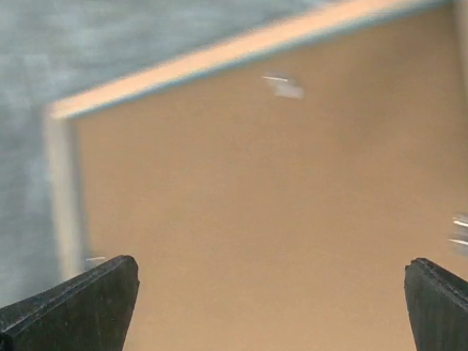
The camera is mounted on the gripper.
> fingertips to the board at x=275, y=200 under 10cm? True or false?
false
